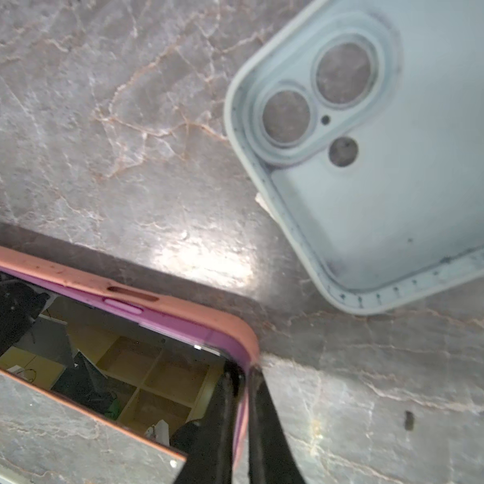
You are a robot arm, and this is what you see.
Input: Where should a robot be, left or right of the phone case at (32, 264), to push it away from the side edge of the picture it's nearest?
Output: Left.
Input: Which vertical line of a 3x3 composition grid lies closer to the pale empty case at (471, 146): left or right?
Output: Right.
